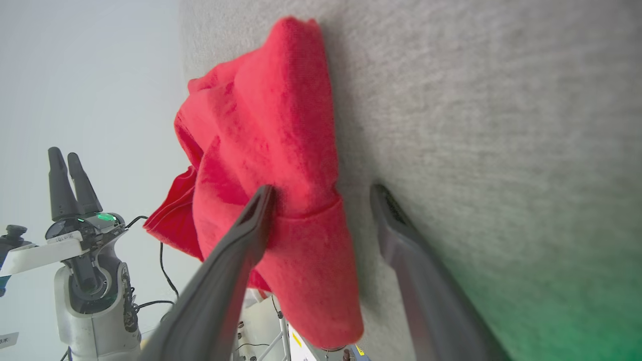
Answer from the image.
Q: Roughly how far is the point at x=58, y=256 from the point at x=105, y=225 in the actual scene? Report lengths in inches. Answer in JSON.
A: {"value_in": 2.0}
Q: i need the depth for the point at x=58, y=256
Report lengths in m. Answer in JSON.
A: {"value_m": 0.228}
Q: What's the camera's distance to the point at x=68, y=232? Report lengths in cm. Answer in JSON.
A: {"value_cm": 23.8}
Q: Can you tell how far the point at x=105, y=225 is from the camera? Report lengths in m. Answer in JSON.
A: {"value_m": 0.273}
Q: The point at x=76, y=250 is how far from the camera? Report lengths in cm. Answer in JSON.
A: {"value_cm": 23.7}
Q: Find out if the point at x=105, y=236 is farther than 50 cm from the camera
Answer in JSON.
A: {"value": false}
